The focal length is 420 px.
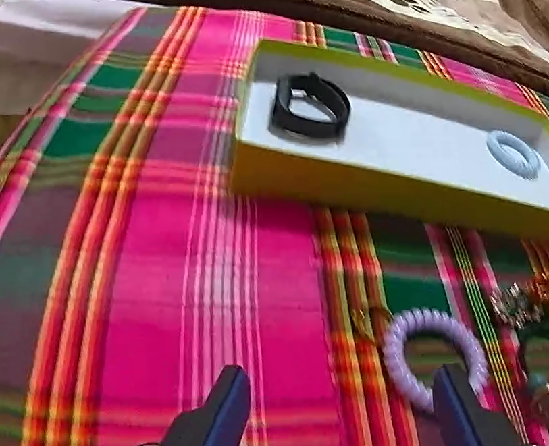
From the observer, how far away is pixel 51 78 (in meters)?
0.50

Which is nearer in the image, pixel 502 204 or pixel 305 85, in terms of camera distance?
pixel 502 204

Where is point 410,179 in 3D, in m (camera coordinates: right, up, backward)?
(0.071, 0.024, -0.210)

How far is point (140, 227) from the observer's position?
0.20 m

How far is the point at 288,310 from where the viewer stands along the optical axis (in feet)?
0.60

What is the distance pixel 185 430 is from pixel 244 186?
5.97 inches

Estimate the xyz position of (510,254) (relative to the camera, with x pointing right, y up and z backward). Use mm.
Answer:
(150, -17, -234)

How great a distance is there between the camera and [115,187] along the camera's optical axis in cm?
21.5

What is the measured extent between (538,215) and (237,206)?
0.608 feet

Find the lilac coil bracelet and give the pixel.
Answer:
(433, 358)

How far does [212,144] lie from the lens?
10.00 inches

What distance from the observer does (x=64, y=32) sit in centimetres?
46.3

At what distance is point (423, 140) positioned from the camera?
0.30 meters

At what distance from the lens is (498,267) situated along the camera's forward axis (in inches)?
8.82

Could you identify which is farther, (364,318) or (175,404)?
(364,318)

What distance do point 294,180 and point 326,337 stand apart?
8.4cm

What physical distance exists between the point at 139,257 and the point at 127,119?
0.11m

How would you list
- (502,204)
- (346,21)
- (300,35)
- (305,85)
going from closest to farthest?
(502,204)
(305,85)
(300,35)
(346,21)
